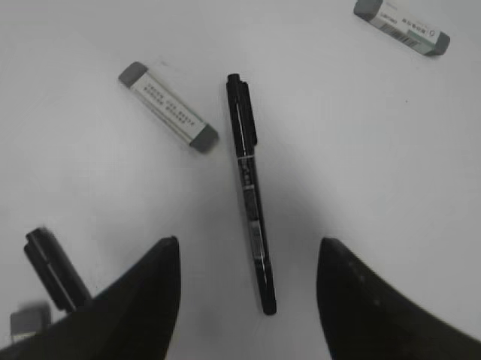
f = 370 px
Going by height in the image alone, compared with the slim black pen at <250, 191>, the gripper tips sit lower.
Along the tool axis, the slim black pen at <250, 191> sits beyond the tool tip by 9.2 centimeters.
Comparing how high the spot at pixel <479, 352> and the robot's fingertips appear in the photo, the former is lower.
